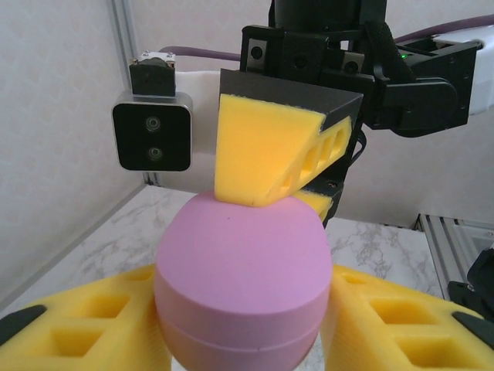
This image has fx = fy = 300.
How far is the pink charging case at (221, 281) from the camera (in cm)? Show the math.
Physical size ≈ 3.6 cm
Endpoints: (154, 281), (329, 281)
Size in pixels = 329 − 154 = 175 px
Distance from the camera = focal length × physical size ÷ size in pixels = 300 × 3.6 ÷ 175 = 6.2 cm
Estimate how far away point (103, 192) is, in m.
0.738
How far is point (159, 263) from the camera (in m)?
0.062
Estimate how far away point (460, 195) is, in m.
0.662
